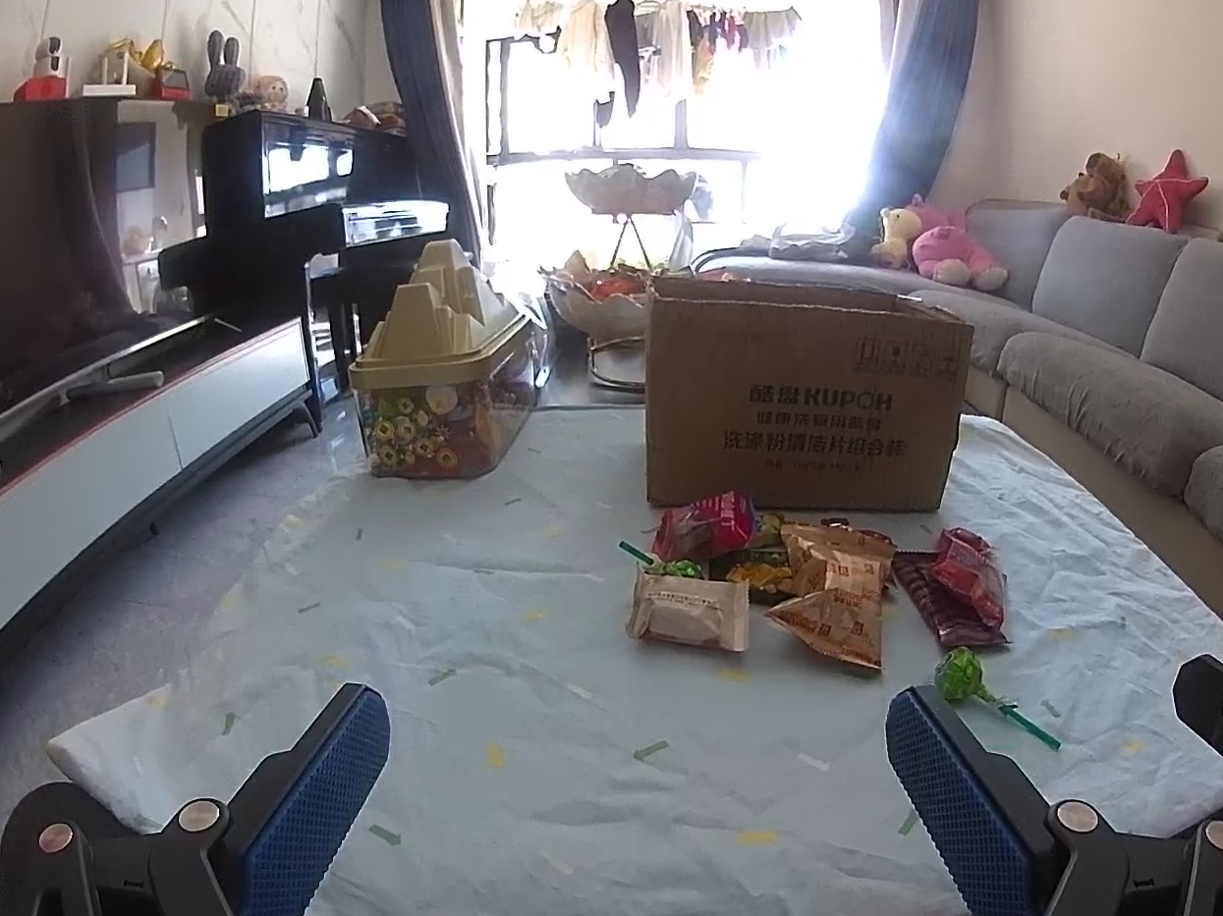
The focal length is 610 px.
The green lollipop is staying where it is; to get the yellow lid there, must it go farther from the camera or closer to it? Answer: closer
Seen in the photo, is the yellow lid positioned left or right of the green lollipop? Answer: left
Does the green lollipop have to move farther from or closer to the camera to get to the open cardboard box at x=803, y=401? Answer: farther
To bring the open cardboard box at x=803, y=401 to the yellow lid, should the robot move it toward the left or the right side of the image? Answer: left
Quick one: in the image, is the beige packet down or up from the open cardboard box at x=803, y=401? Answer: down
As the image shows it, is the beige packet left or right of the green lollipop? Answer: left
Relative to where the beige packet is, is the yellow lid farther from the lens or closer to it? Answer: farther
